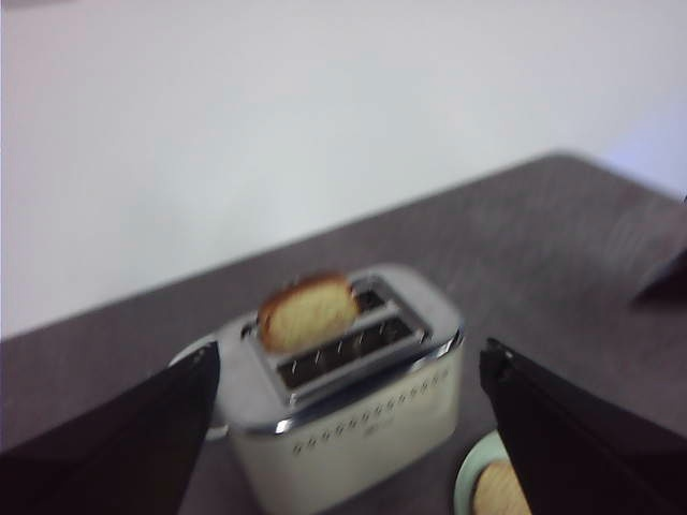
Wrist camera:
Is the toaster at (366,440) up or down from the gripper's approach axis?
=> down
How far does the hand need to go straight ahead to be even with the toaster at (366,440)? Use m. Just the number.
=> 0.269
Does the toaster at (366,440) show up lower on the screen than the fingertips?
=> yes
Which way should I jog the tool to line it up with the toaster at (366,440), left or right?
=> right
